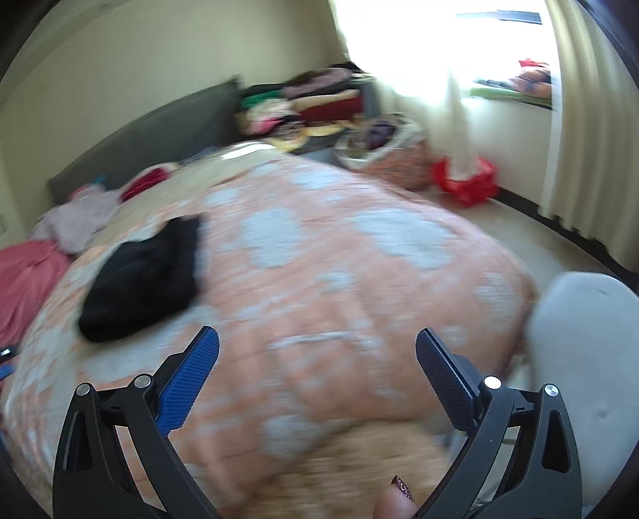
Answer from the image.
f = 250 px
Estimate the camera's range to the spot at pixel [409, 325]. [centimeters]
18.6cm.

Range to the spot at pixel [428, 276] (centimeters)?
21.8cm.

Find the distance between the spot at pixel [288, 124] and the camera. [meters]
1.499m.

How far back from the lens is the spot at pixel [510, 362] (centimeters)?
19.7cm.

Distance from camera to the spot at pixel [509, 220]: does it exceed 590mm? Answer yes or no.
Yes.

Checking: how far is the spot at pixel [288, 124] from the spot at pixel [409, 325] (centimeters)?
167.4cm.

